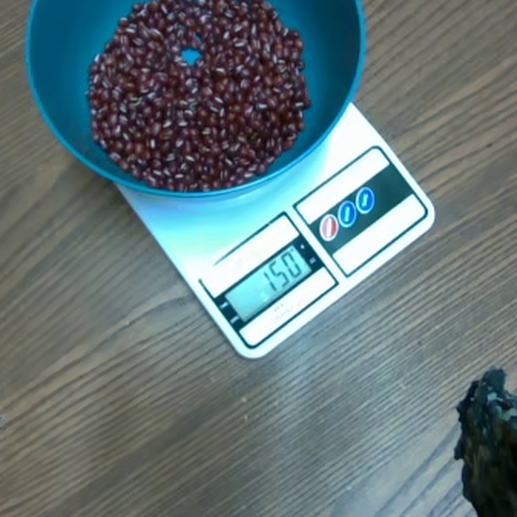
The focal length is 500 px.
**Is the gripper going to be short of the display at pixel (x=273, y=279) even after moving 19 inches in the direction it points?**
no

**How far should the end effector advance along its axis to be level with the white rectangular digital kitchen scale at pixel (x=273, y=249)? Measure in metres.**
0.20 metres or so.

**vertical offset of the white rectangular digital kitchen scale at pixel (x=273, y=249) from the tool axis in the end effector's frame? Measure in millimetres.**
Shift 66 millimetres down.

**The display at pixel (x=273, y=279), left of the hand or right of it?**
Easy: right.

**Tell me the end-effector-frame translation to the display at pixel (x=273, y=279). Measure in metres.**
Move 0.03 metres to the right, 0.08 metres down and 0.19 metres forward.

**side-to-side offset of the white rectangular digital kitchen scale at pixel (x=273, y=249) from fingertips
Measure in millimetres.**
I'd say 28 millimetres to the right.

